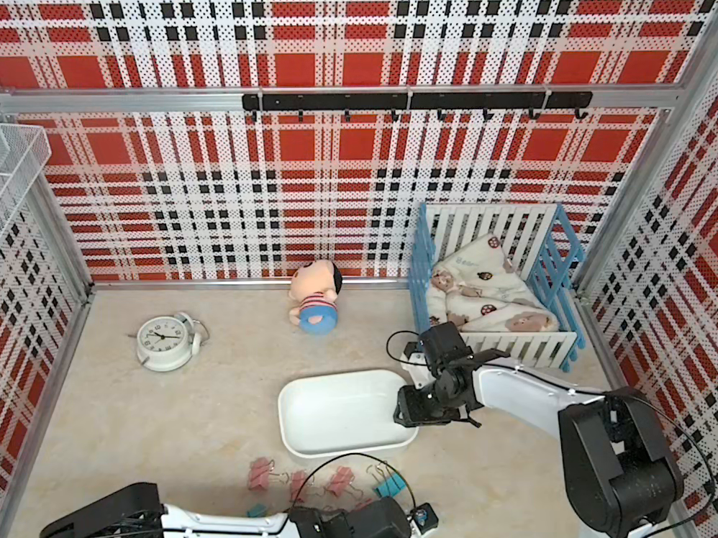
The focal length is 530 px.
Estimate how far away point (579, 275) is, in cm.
123.8
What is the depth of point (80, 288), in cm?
123.9
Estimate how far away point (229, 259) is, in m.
1.26
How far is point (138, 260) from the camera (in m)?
1.25
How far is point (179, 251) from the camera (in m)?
1.23
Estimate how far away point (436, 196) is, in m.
1.12
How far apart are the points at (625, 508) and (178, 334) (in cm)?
83.9
